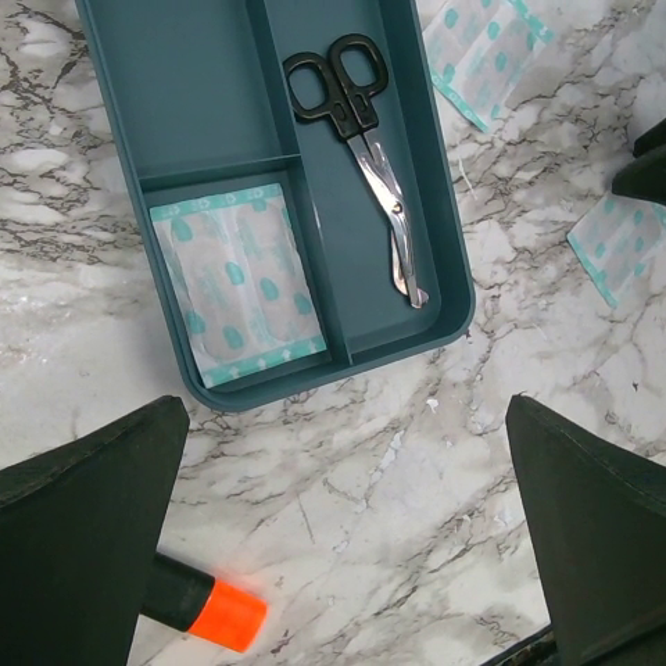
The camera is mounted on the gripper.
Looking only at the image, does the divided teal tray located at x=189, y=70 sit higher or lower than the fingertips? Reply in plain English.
The divided teal tray located at x=189, y=70 is higher in the image.
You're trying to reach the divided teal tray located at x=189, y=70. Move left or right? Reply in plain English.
To reach the divided teal tray located at x=189, y=70, the hand has to go left.
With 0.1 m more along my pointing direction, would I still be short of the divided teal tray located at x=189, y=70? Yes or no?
Yes.
